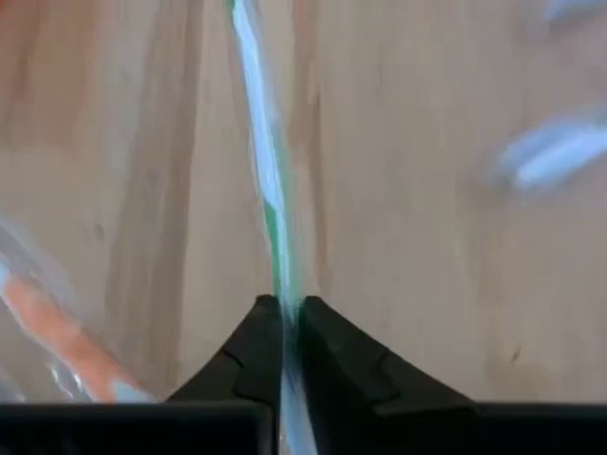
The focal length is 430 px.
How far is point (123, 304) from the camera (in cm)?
13.8
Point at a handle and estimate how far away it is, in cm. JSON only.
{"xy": [108, 384], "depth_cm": 12.9}
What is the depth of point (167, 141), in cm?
16.0
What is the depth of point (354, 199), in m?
0.148
